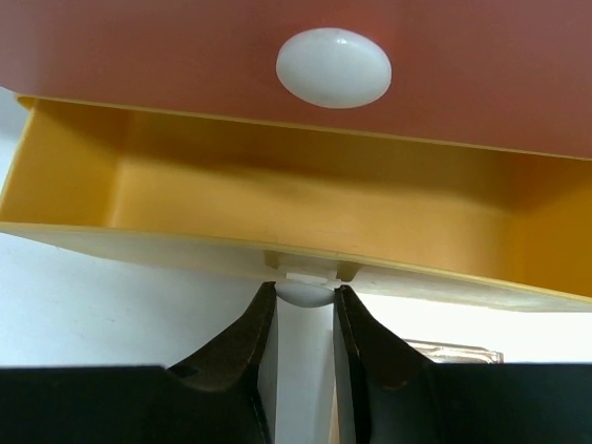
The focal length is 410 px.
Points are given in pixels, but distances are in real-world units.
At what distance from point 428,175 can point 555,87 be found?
0.114 metres

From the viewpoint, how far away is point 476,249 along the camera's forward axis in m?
0.178

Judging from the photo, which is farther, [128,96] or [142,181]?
[142,181]

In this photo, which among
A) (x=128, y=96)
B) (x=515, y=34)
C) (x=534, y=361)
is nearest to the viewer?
(x=515, y=34)

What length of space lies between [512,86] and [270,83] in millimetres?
46

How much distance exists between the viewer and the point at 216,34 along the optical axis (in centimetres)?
7.4

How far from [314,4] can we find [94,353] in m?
0.168

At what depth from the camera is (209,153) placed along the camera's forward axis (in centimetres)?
19.4

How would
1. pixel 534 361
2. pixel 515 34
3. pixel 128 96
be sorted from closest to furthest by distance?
1. pixel 515 34
2. pixel 128 96
3. pixel 534 361

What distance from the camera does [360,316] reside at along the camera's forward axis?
108mm

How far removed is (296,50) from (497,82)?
3.7 centimetres

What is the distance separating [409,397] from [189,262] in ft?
0.408

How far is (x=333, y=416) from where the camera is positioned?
0.547ft

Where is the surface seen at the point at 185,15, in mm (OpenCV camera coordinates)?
(-19, -35, 71)

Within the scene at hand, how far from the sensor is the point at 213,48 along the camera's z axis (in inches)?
3.06

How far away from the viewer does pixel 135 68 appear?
89 mm

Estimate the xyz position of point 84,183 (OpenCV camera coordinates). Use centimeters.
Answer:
(-8.4, -1.5, 16.7)

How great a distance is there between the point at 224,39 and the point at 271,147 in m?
0.119

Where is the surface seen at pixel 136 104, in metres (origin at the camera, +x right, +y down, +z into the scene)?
(-0.039, -0.029, 0.103)

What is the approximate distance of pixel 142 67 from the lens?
0.088 m

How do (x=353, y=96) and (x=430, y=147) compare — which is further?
(x=430, y=147)

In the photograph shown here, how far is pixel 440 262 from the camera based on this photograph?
17.8 cm

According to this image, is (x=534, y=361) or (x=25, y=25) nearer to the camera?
(x=25, y=25)
